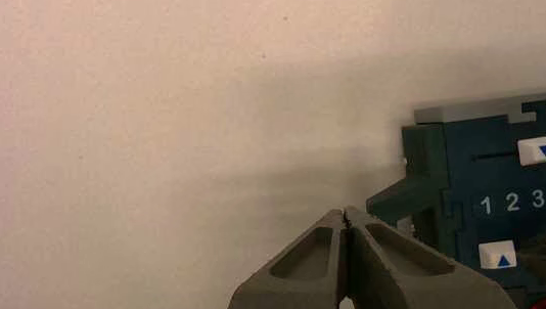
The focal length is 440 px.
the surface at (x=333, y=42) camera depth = 329 mm
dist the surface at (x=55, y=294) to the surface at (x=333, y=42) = 289 mm
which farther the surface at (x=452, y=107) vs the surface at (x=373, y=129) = the surface at (x=373, y=129)
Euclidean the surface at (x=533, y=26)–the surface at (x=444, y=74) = 76 mm
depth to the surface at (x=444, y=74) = 322 mm
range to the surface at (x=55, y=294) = 360 mm
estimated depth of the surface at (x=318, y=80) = 331 mm
